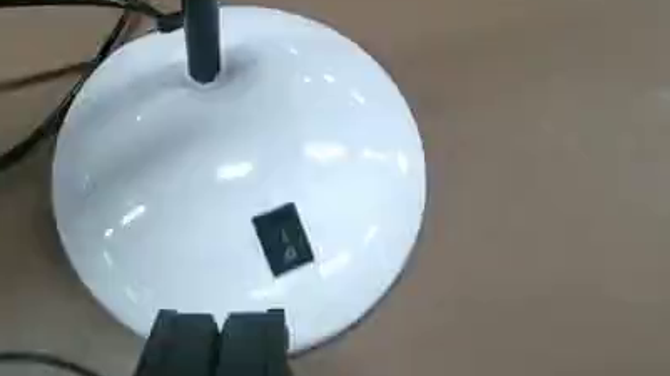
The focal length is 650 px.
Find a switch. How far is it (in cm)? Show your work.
Position in the image: (283, 241)
Edge pixels: (272, 210), (294, 268)
Size in pixels = √((294 - 272)² + (268 - 210)²) = 62 px
Real size ≈ 2.1 cm
Distance from the camera = focal length · real size / size in pixels = 650 · 2.1 / 62 = 22.0 cm
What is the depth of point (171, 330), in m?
0.132
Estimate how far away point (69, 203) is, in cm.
23.4
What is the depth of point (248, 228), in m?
0.229
